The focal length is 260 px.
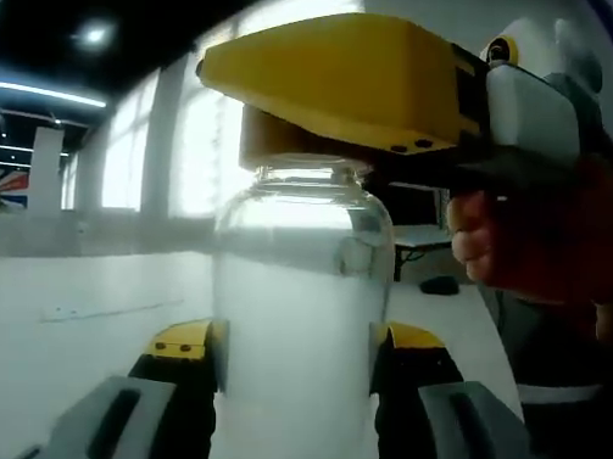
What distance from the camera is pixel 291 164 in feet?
0.266

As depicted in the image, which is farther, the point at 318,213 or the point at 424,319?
the point at 424,319

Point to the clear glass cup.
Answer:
[299, 332]

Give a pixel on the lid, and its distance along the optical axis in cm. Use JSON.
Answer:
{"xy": [269, 139], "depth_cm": 7.7}

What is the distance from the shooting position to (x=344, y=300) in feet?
0.245

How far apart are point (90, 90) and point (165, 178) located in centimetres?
249.3

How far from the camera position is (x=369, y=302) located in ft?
0.257

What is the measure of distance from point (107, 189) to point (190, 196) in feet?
6.991

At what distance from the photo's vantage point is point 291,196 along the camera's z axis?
78 millimetres

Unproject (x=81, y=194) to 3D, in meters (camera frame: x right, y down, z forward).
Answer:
(-4.481, -0.652, 3.666)

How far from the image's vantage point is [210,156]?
1798 mm

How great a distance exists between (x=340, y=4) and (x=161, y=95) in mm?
2122

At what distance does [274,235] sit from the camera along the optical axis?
0.074 metres

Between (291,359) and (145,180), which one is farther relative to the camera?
(145,180)

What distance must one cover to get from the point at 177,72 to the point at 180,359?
3.049 metres

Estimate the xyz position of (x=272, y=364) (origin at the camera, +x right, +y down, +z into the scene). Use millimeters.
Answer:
(-10, 43, 73)

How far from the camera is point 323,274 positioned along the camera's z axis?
73 millimetres

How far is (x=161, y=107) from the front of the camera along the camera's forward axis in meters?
2.247

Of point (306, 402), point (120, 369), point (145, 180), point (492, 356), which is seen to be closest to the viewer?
point (306, 402)
